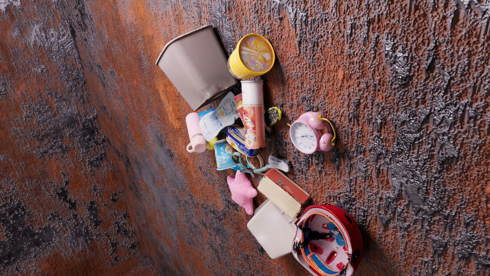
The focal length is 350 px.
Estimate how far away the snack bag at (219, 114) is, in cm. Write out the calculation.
Edge pixels: (202, 135), (236, 103)
Real size ~ 16.9 cm
Size in pixels = sqrt((236 - 202)**2 + (135 - 103)**2) = 47 px
Distance from the camera = focal length * real size / size in pixels = 350 * 16.9 / 47 = 125.9 cm
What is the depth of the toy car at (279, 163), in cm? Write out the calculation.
Edge pixels: (268, 157), (291, 167)
Real size ~ 8.3 cm
Size in pixels = sqrt((291 - 268)**2 + (167 - 157)**2) = 25 px
Distance from the camera = focal length * real size / size in pixels = 350 * 8.3 / 25 = 116.2 cm
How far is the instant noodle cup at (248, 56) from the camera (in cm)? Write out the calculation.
Edge pixels: (228, 57), (275, 57)
Real size ~ 13.7 cm
Size in pixels = 275 - 228 = 47 px
Distance from the camera = focal length * real size / size in pixels = 350 * 13.7 / 47 = 102.0 cm
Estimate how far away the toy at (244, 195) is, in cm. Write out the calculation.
Edge pixels: (227, 176), (253, 212)
Real size ~ 18.1 cm
Size in pixels = sqrt((253 - 227)**2 + (212 - 176)**2) = 44 px
Distance from the camera = focal length * real size / size in pixels = 350 * 18.1 / 44 = 144.0 cm
